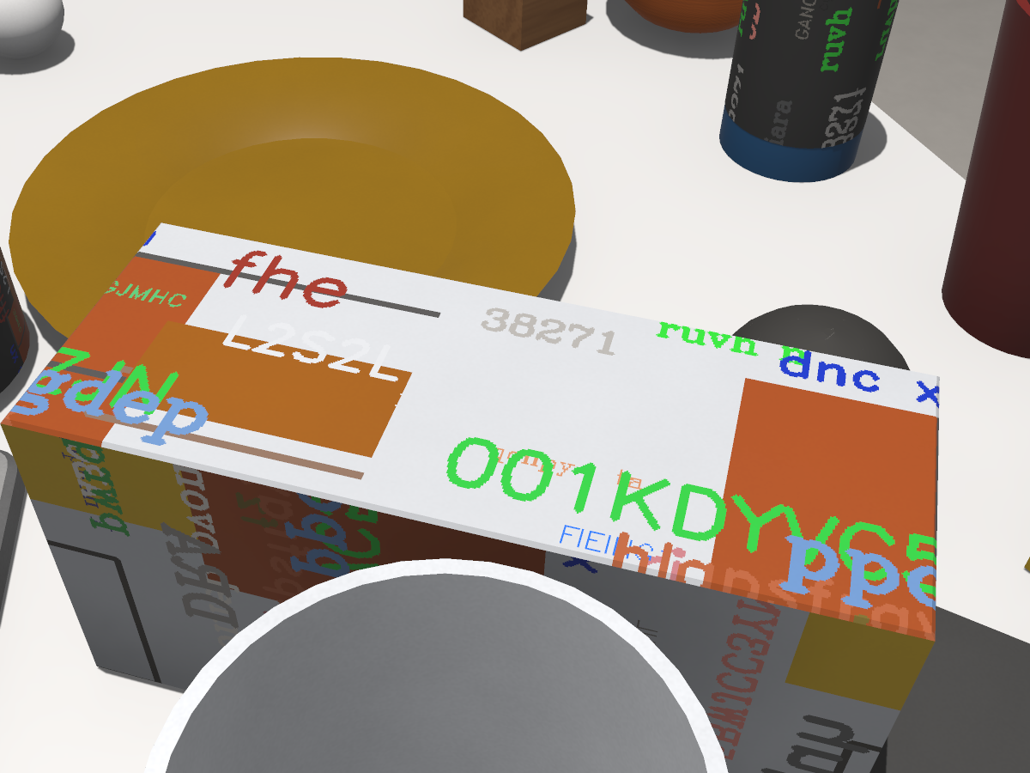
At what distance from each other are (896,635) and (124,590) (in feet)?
0.525

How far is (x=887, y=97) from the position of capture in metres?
2.142

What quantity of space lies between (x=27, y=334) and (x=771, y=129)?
26.2 cm

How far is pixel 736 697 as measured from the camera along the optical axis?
0.225m

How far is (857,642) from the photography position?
0.670 feet

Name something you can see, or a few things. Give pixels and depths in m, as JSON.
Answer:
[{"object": "plate", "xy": [298, 179], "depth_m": 0.427}]

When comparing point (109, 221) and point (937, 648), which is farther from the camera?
point (109, 221)

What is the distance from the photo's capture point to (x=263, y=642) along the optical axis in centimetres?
18.5

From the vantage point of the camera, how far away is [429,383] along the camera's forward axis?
23.7 cm

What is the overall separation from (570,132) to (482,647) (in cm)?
29.6

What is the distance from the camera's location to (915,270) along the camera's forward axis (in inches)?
16.03

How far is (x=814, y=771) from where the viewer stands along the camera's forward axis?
236 mm

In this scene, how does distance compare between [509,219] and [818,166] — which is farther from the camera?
[818,166]

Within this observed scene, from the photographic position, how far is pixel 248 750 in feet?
0.627

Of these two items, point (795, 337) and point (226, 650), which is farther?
point (795, 337)

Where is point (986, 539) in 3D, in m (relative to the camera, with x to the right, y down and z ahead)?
(0.129, 0.042, 0.324)

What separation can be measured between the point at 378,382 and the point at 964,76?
2.221 metres

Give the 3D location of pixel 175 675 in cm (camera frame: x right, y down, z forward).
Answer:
(-8.0, 6.8, 27.9)
